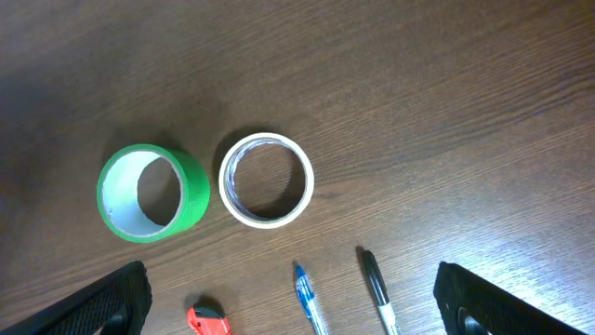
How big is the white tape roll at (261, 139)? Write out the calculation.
Physical span ≈ 9.0 cm
Endpoints: (232, 214), (299, 147)
Span in pixels = sqrt((299 - 232)^2 + (214 - 147)^2) = 95 px
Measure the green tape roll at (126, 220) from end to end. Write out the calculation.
Physical span ≈ 8.6 cm
Endpoints: (153, 145), (153, 241)
Span in pixels = 241 - 145 = 96 px
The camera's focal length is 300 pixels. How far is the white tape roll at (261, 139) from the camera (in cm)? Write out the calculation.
Depth = focal length * physical span / span in pixels = 300 * 9.0 / 95 = 28.4 cm
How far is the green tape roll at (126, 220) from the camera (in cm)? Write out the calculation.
Depth = focal length * physical span / span in pixels = 300 * 8.6 / 96 = 26.9 cm
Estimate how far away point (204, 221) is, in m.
0.316
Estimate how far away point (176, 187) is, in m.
0.321
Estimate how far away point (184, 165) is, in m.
0.279
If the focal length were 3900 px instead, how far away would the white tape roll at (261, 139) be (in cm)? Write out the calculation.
Depth = focal length * physical span / span in pixels = 3900 * 9.0 / 95 = 369.5 cm
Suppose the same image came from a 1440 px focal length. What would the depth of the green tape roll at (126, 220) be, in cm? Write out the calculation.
Depth = focal length * physical span / span in pixels = 1440 * 8.6 / 96 = 129.0 cm
